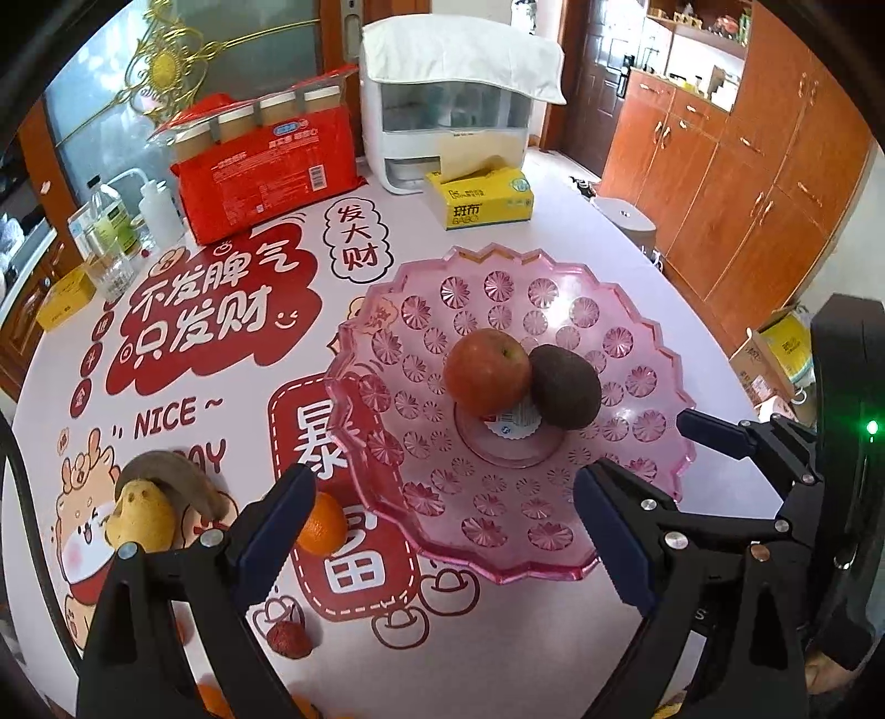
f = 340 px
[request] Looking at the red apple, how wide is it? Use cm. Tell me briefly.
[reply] Maybe 6.5 centimetres.
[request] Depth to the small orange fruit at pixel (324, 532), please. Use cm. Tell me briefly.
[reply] Somewhere near 19.2 centimetres.
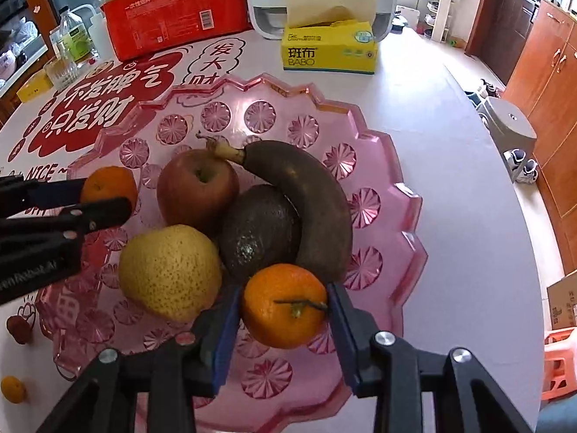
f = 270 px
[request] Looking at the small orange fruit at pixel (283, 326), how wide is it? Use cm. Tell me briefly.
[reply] Maybe 3.1 centimetres.
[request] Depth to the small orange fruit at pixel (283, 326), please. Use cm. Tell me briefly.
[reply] Somewhere near 10.2 centimetres.
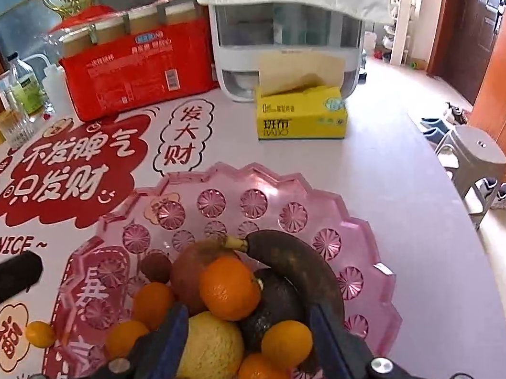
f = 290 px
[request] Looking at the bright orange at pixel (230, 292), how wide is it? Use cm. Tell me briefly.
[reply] Maybe 3.9 centimetres.
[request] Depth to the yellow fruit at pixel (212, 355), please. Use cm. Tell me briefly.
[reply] Somewhere near 18.2 centimetres.
